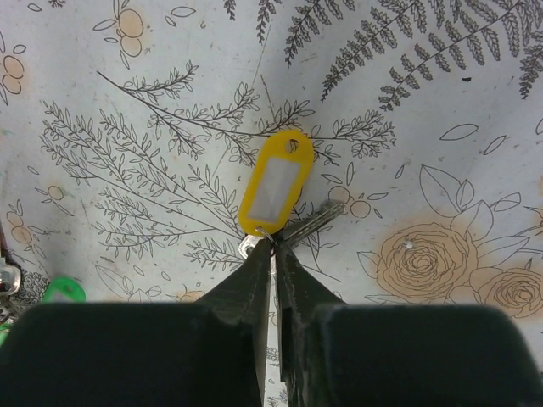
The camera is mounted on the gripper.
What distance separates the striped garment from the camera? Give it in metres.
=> striped garment not visible
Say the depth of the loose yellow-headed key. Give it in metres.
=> 0.132 m
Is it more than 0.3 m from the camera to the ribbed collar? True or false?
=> can't see any ribbed collar
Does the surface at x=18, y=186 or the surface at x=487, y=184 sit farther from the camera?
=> the surface at x=18, y=186
